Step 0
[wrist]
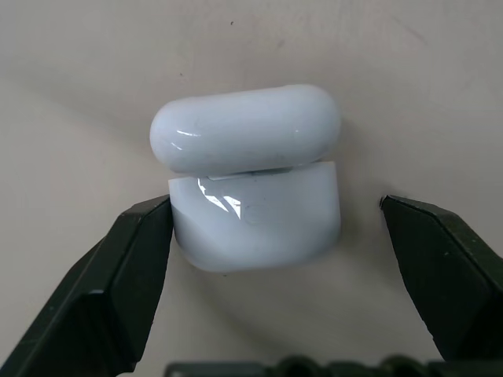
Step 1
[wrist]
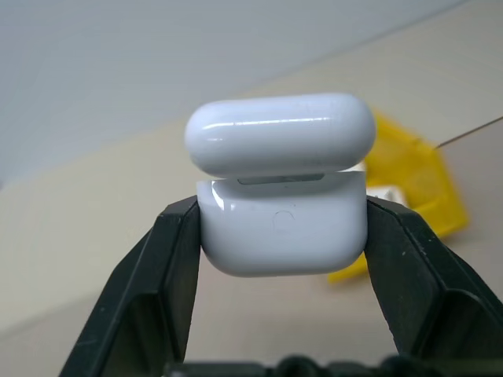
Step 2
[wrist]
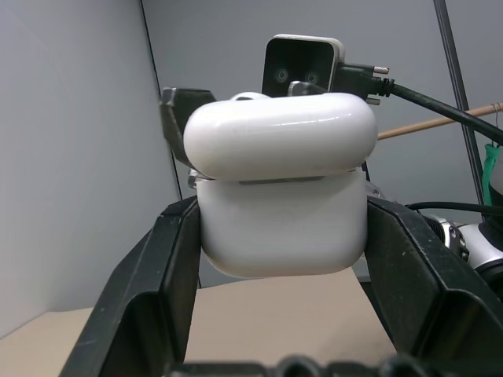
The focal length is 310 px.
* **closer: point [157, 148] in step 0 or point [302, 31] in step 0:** Point [157, 148] in step 0.
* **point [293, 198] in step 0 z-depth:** 8.6 cm.
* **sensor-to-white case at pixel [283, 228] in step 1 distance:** 8.8 cm.
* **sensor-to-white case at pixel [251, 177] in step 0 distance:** 8.6 cm.
